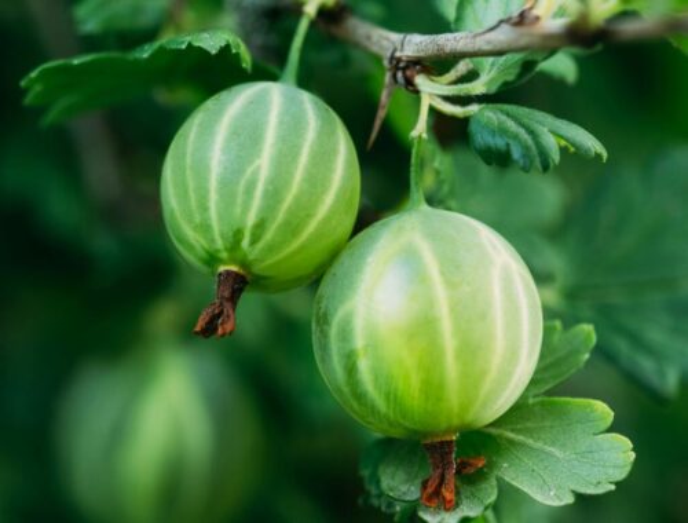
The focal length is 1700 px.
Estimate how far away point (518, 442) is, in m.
0.14
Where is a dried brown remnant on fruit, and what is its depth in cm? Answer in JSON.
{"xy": [446, 474], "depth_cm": 13.8}
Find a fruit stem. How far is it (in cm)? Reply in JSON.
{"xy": [418, 154], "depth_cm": 14.7}
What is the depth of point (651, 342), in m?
0.20
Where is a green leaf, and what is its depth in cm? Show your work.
Position in the image: (138, 72)
Edges: (28, 94), (248, 52)
Size in the image = sqrt((248 - 28)^2 + (94 - 52)^2) = 224 px
Actual size: about 2.2 cm
Distance from the camera = focal length * actual size / size in the image = 1700 * 2.2 / 224 = 16.7 cm
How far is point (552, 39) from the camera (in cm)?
12.2
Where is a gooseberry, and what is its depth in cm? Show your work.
Position in the image: (427, 332)
Edges: (424, 205), (430, 503)
Size in the image = sqrt((430 - 424)^2 + (503 - 205)^2) = 298 px
Actual size: about 2.3 cm
Distance from the camera = focal length * actual size / size in the image = 1700 * 2.3 / 298 = 13.1 cm
